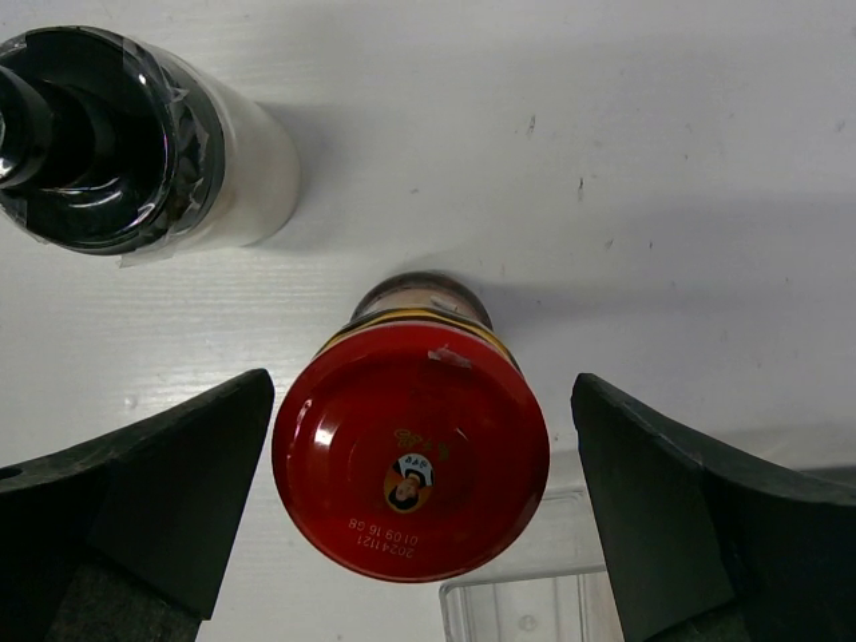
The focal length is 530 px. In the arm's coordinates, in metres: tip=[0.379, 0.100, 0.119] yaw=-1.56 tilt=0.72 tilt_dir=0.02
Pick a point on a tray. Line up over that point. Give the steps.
Tray: pixel (535, 609)
Where the gripper would land: (420, 383)
Gap right in the picture ≈ 0.054 m
Gap up in the picture ≈ -0.158 m
Picture right, in the arm's axes = (cos(yaw), sin(yaw)) = (cos(-1.56), sin(-1.56)) = (0.011, -1.000)
Picture up, in the arm's axes = (-sin(yaw), cos(yaw)) = (1.000, 0.011)
Move = gap right × picture right + gap up × picture up = 0.054 × (0.011, -1.000) + (-0.158) × (1.000, 0.011) = (-0.157, -0.056) m
Target = tip + move = (0.379, 0.100) + (-0.157, -0.056) = (0.222, 0.044) m
Length of the move = √((-0.157)² + (-0.056)²) = 0.167 m
Lined up before the move (within 0.02 m)? 0.167 ≥ 0.02, so no
